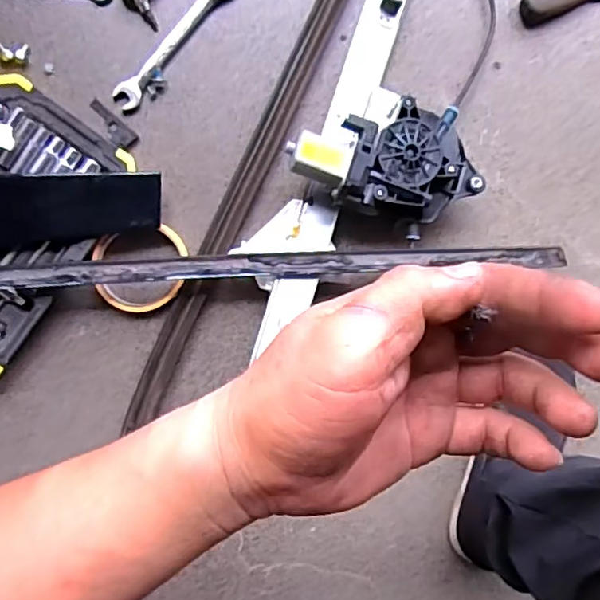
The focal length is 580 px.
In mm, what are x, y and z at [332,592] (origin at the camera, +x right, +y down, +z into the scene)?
(36, 322, 626)

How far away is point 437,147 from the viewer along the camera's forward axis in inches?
21.82

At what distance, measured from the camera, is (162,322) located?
58.3 cm

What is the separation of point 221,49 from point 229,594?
0.56 m

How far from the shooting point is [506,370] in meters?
0.25

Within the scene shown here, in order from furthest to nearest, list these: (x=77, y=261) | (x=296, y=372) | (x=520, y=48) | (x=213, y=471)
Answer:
(x=520, y=48)
(x=77, y=261)
(x=213, y=471)
(x=296, y=372)

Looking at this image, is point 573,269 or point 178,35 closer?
point 178,35

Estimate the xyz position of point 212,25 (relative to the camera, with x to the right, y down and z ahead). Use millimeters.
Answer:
(-85, -269, 579)

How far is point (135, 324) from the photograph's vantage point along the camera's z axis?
583mm

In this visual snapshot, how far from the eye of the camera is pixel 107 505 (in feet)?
0.73

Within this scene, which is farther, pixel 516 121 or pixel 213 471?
pixel 516 121

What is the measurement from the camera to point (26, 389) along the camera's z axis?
57.4cm

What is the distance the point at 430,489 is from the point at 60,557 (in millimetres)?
486

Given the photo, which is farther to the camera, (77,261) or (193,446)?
(77,261)

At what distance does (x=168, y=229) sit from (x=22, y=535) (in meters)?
0.39

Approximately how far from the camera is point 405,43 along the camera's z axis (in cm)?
60.5

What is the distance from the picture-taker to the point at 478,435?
9.91 inches

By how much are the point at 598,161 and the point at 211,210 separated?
431 mm

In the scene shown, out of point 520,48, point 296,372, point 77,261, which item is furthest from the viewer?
point 520,48

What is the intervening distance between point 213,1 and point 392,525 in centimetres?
57.0

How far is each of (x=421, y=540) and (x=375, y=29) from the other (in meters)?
0.55

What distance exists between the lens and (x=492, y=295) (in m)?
0.21

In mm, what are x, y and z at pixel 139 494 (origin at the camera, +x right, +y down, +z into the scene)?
(-62, 75, 223)
